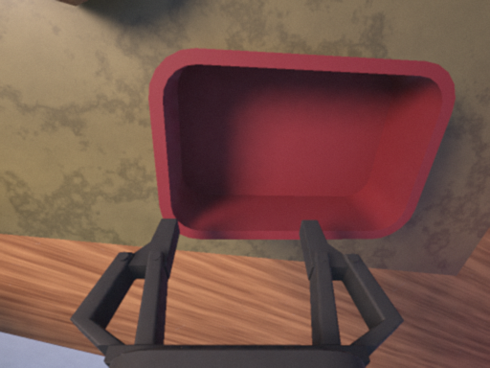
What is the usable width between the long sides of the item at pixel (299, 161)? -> 3.9 inches
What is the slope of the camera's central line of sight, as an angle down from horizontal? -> 63 degrees
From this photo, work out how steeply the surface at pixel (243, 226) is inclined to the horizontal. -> 87 degrees
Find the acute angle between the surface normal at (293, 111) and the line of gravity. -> 0 degrees
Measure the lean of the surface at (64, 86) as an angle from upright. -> 90 degrees
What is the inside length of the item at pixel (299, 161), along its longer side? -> 6.0 inches
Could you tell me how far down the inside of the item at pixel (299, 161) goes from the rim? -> 2.0 inches
